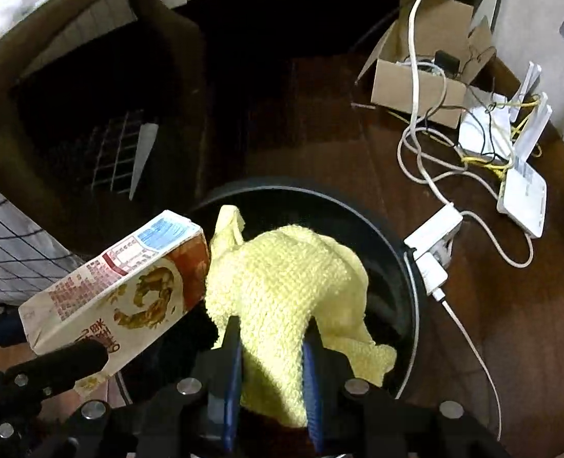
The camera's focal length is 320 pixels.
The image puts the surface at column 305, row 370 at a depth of 9 centimetres.
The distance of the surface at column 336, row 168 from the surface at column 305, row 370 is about 52 centimetres.
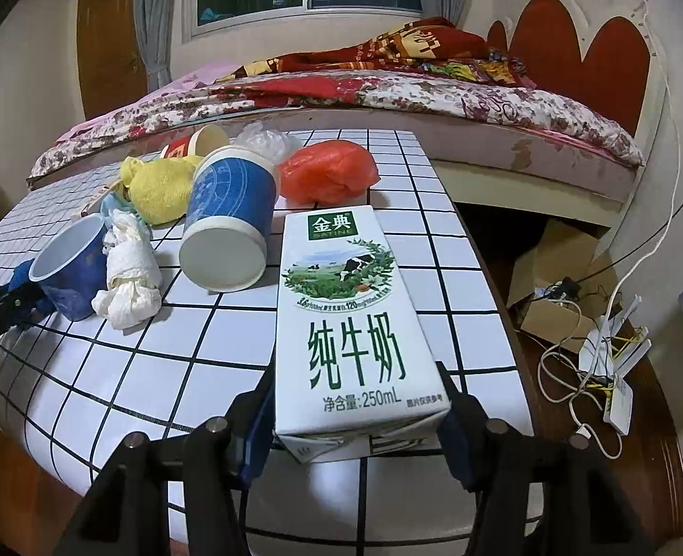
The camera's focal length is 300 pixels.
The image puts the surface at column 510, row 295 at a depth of 72 centimetres.
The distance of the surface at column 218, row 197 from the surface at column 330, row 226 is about 7 centimetres.
